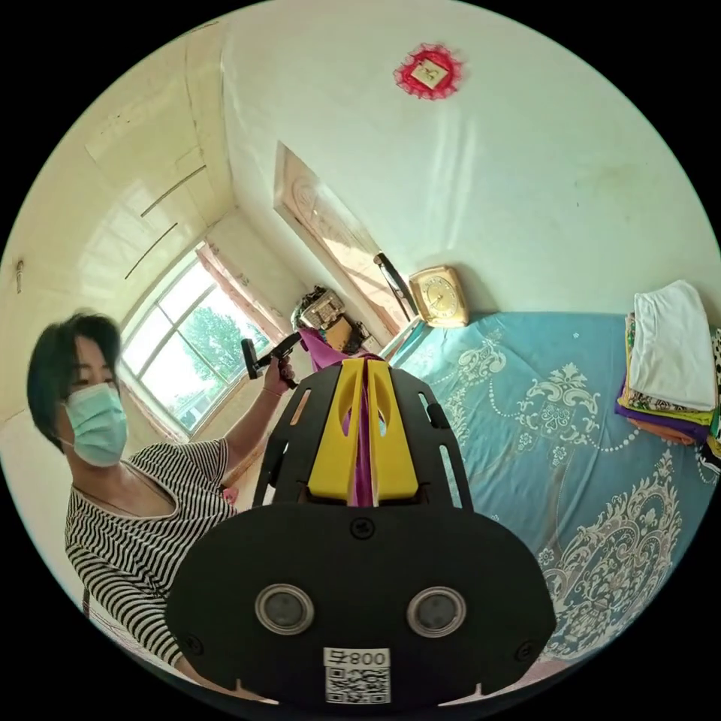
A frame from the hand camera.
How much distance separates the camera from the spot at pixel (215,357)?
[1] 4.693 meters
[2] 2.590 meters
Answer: 2
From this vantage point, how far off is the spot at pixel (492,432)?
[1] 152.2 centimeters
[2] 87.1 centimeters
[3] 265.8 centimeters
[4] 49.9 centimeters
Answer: 4
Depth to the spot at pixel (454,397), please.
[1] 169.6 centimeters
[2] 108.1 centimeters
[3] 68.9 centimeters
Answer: 3
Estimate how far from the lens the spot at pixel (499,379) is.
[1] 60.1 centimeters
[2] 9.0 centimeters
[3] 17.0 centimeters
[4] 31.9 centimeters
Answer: 1
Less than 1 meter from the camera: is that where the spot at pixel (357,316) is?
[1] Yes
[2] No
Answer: 2
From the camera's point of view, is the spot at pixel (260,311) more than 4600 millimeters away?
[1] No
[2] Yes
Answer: 1
